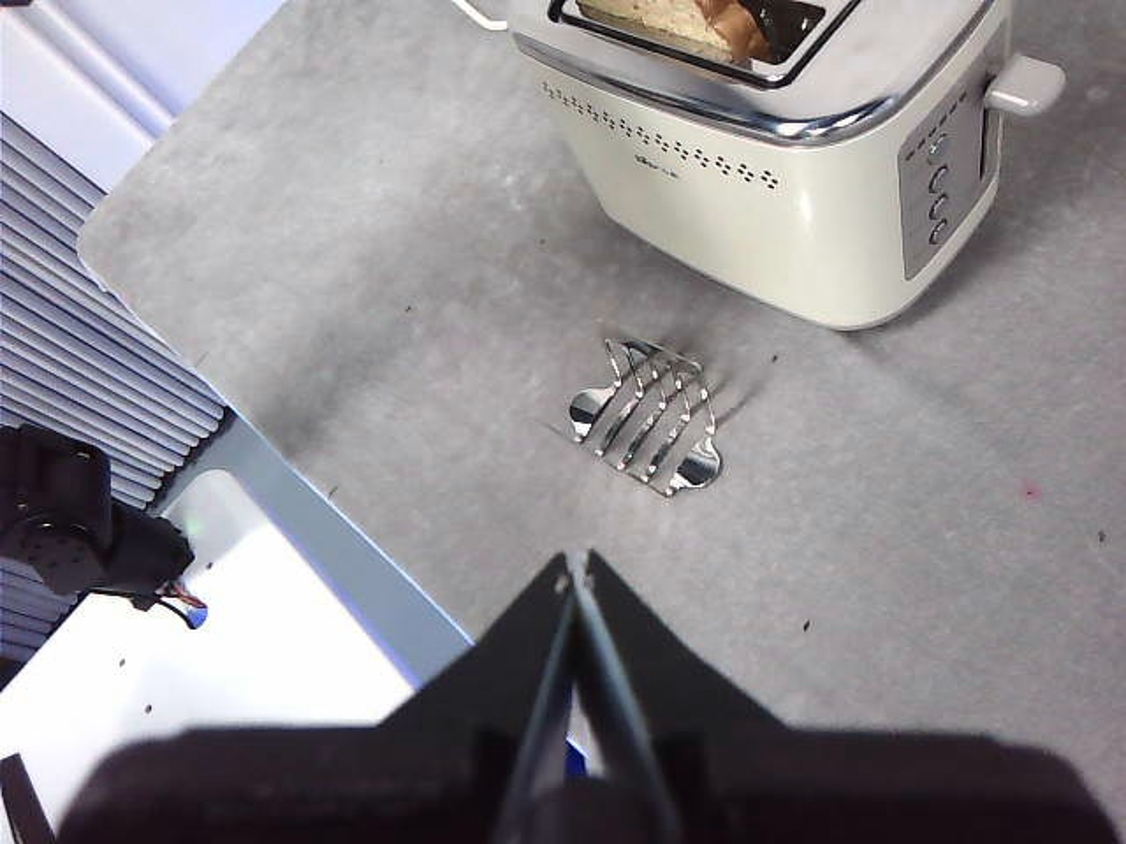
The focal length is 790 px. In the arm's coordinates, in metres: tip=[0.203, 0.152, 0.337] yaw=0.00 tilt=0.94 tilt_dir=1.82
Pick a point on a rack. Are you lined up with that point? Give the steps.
Rack: at (650, 415)
Going straight down, the gripper lands at: (783, 802)
Offset right in the image ≈ -0.055 m
Offset up in the image ≈ 0.220 m
Image right, in the arm's axes = (cos(yaw), sin(yaw)) = (cos(0.00), sin(0.00)) = (1.000, 0.000)
Image up, in the arm's axes = (-sin(yaw), cos(yaw)) = (0.000, 1.000)
Move = offset right × image right + offset up × image up = -0.055 × (1.000, 0.000) + 0.220 × (0.000, 1.000) = (-0.055, 0.220) m
Goal = tip + move = (0.203, 0.152) + (-0.055, 0.220) = (0.148, 0.372) m
Distance to move = √((-0.055)² + 0.220²) = 0.227 m
Lined up (within 0.02 m)? 0.227 ≥ 0.02, so no
